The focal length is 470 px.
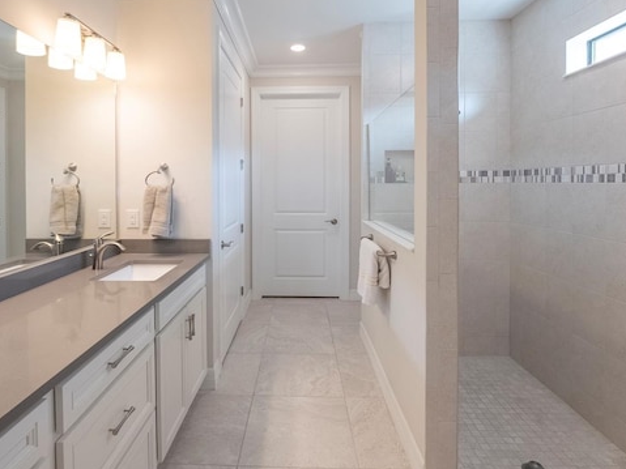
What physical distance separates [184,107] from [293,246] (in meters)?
2.70

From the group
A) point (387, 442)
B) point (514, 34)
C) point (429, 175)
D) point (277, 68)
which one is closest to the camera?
point (429, 175)

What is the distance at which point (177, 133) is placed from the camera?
9.02ft

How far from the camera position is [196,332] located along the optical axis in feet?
8.07

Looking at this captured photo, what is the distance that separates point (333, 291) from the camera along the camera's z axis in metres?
5.24

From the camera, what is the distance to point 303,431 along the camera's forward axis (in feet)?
7.58

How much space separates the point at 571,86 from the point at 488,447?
1.96m

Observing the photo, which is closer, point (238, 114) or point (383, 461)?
point (383, 461)

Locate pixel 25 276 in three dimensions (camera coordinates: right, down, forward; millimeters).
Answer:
(-1140, 166, 1784)

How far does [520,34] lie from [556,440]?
101 inches

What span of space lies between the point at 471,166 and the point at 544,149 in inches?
21.2

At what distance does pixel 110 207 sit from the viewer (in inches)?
105

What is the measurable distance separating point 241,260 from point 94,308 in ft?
8.78

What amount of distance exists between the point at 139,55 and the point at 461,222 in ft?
7.88

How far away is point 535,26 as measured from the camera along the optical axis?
3.09 meters

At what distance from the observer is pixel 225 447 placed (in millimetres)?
2139

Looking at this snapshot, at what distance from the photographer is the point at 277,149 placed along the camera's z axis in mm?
5176

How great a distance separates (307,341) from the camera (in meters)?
3.75

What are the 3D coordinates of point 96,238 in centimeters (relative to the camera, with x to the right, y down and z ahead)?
(-123, 2, 258)

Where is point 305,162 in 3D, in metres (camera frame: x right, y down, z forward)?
(-0.09, -0.79, 5.19)

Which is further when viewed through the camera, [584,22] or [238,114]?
[238,114]

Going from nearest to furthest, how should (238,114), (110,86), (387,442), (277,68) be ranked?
(387,442) < (110,86) < (238,114) < (277,68)

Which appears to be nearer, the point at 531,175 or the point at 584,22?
the point at 584,22
